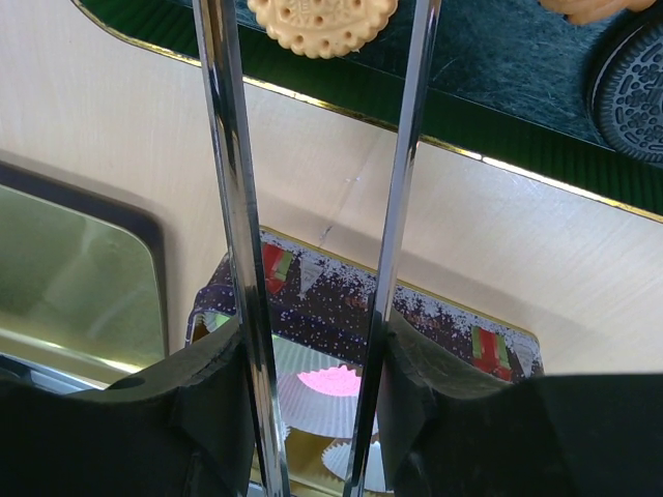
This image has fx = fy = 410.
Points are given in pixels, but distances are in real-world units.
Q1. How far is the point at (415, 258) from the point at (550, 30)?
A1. I'd say 102 millimeters.

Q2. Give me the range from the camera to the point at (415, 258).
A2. The camera is 191 millimeters from the point at (415, 258).

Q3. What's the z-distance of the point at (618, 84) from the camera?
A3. Approximately 116 millimeters.

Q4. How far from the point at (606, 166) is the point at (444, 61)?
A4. Straight line: 65 millimeters.

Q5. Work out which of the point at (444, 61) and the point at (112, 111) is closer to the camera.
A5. It's the point at (444, 61).

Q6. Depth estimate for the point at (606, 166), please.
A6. About 137 millimeters.

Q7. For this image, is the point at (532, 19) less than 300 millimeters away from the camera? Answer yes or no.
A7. Yes

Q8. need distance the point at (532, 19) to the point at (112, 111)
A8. Just about 163 millimeters.

